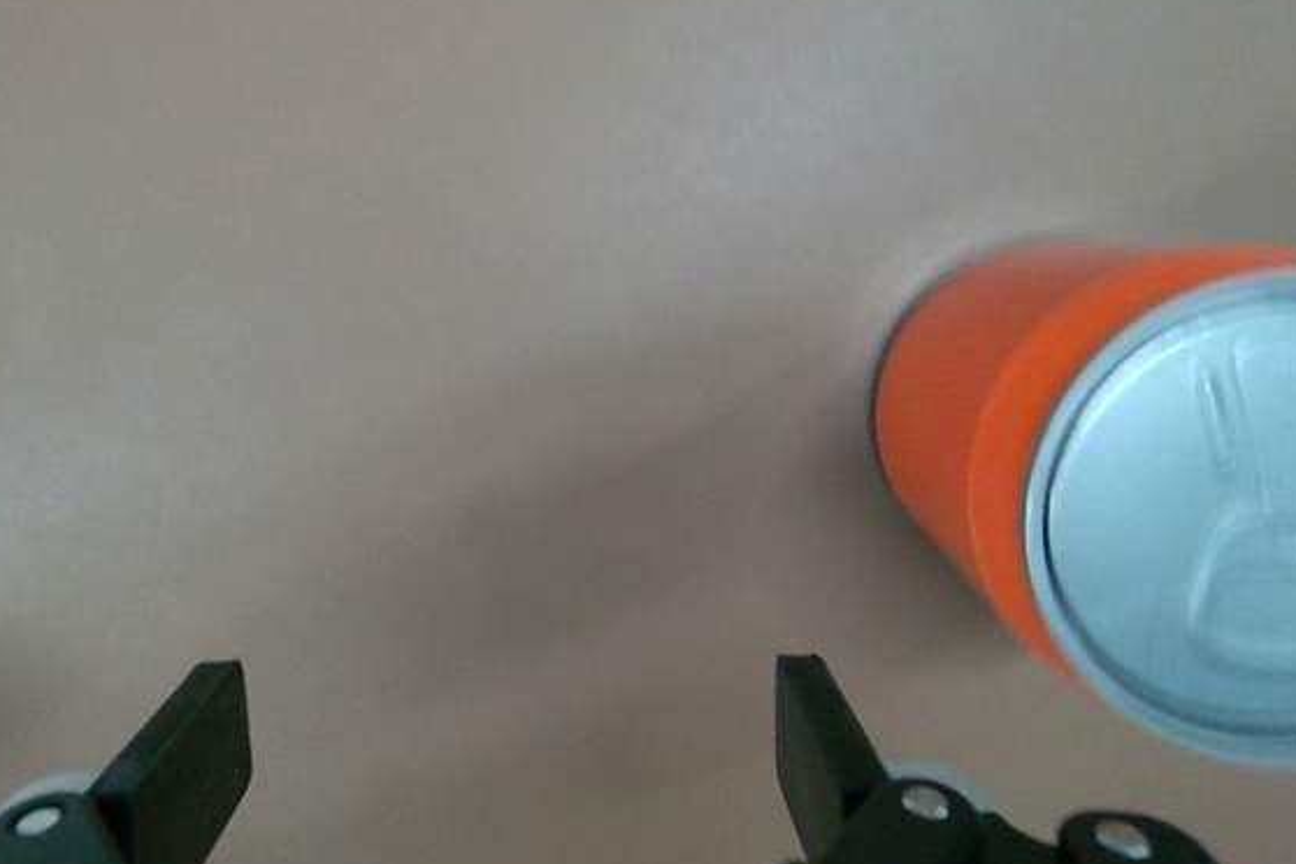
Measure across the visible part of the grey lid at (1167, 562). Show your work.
Actual size ≈ 14.8 cm
Edges: (1167, 303), (1167, 735)
Size in pixels = 735 − 303 = 432 px
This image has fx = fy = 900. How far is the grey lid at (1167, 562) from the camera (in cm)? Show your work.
Distance from the camera = focal length × actual size ÷ size in pixels = 900 × 14.8 ÷ 432 = 30.8 cm
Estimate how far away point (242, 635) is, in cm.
57.2
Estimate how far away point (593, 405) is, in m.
0.526
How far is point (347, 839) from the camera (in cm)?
58.2
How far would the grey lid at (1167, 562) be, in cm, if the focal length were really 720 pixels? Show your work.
Distance from the camera = focal length × actual size ÷ size in pixels = 720 × 14.8 ÷ 432 = 24.7 cm
